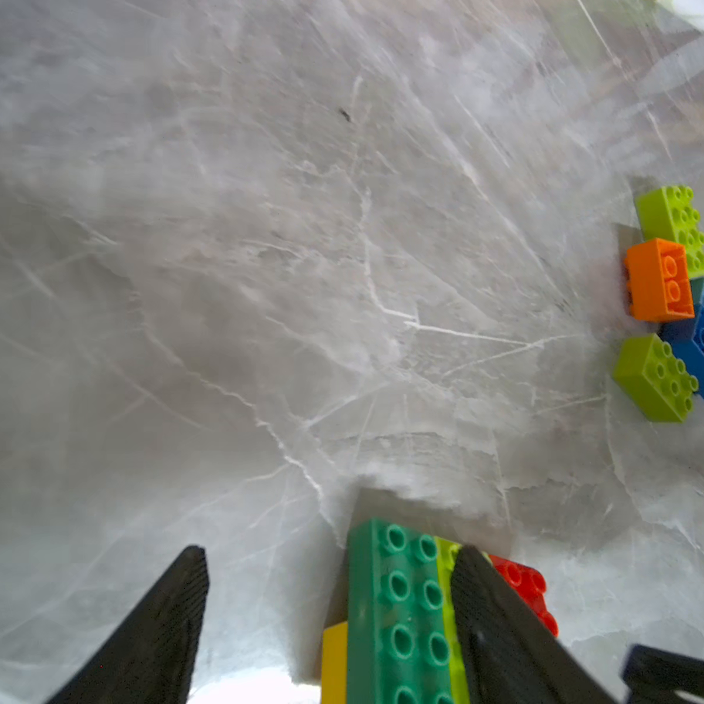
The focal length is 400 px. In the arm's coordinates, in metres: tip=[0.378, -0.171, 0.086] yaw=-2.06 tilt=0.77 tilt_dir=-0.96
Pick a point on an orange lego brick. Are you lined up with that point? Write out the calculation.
Orange lego brick: at (654, 260)
Going straight down, the gripper lands at: (258, 515)
Offset right in the picture ≈ 0.256 m
Offset up in the picture ≈ 0.136 m
Picture right, in the arm's axes = (cos(yaw), sin(yaw)) = (cos(-2.06), sin(-2.06)) = (-0.470, -0.883)
Picture up, in the arm's axes = (-sin(yaw), cos(yaw)) = (0.883, -0.470)
Move = offset right · picture right + offset up · picture up = 0.256 · (-0.470, -0.883) + 0.136 · (0.883, -0.470) = (0.000, -0.290) m
New position = tip + move = (0.378, -0.171) + (0.000, -0.290) = (0.378, -0.461) m
Distance to move = √(0.000² + (-0.290)²) = 0.290 m
Lined up (within 0.02 m)? 0.290 ≥ 0.02, so no
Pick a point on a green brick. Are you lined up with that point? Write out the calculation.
Green brick: at (654, 377)
Going straight down, the gripper lands at: (258, 515)
Offset right in the picture ≈ 0.240 m
Offset up in the picture ≈ 0.062 m
Picture right, in the arm's axes = (cos(yaw), sin(yaw)) = (cos(-2.06), sin(-2.06)) = (-0.470, -0.883)
Picture up, in the arm's axes = (-sin(yaw), cos(yaw)) = (0.883, -0.470)
Move = offset right · picture right + offset up · picture up = 0.240 · (-0.470, -0.883) + 0.062 · (0.883, -0.470) = (-0.058, -0.241) m
New position = tip + move = (0.378, -0.171) + (-0.058, -0.241) = (0.320, -0.412) m
Distance to move = √((-0.058)² + (-0.241)²) = 0.248 m
Lined up (within 0.02 m)? 0.248 ≥ 0.02, so no
